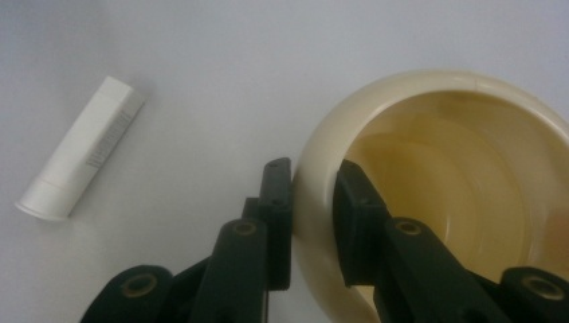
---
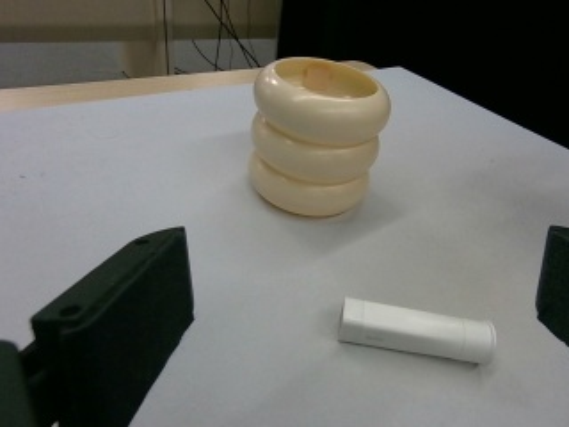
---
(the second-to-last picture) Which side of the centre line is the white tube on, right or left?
Left.
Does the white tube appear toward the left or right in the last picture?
Right.
